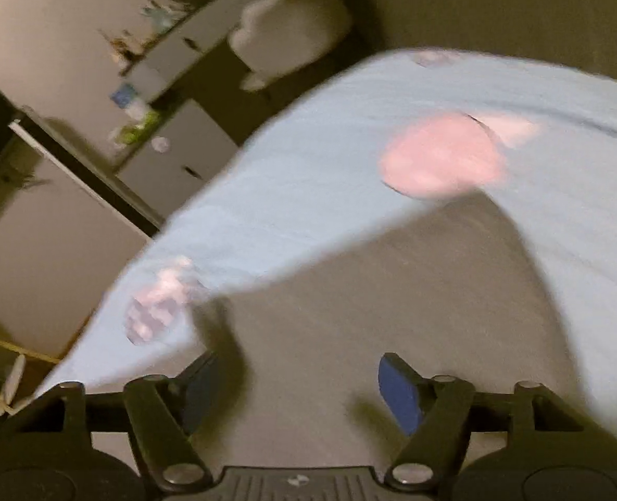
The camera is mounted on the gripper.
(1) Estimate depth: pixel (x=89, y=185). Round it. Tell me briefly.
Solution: About 138cm from the camera.
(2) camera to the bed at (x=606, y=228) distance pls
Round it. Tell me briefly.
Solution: 20cm, roughly.
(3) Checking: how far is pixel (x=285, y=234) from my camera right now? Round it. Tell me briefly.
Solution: About 40cm from the camera.
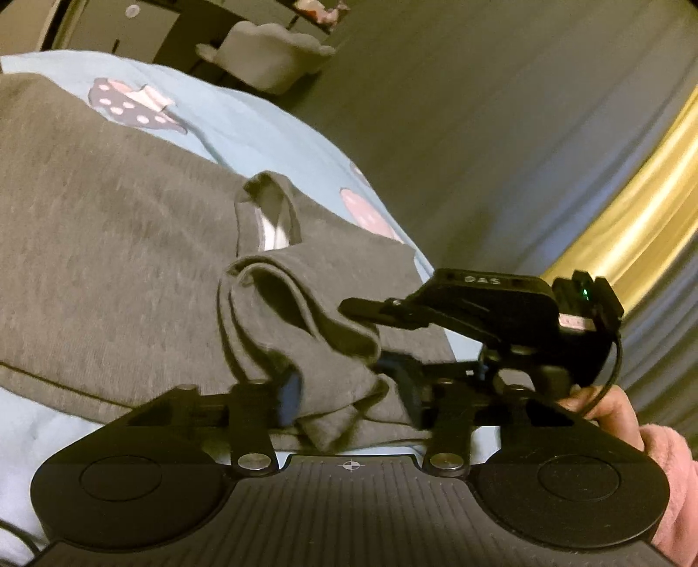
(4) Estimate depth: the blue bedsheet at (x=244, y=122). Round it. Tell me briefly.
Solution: About 44cm from the camera.
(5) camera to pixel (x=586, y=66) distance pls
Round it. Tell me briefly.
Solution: 79cm, roughly.
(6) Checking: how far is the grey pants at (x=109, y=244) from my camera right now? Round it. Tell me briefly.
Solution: About 15cm from the camera.
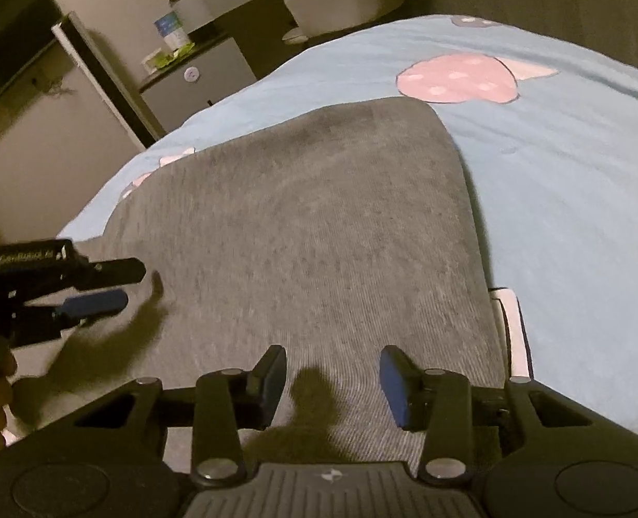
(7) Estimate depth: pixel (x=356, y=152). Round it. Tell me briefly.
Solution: About 23cm from the camera.
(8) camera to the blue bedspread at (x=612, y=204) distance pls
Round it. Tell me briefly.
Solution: 17cm, roughly.
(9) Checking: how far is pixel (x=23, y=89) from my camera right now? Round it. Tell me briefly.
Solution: About 132cm from the camera.
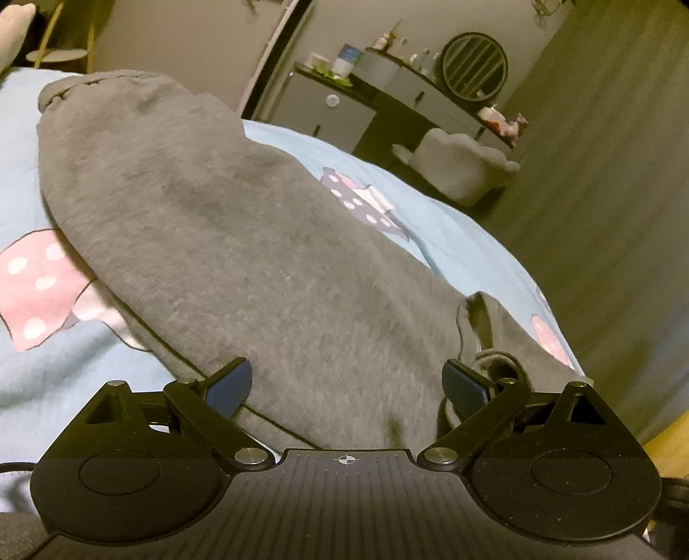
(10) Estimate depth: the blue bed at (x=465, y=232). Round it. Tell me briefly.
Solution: About 59cm from the camera.
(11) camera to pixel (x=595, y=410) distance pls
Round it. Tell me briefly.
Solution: 7cm, roughly.
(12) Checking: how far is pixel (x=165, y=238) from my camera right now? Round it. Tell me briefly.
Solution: About 17cm from the camera.
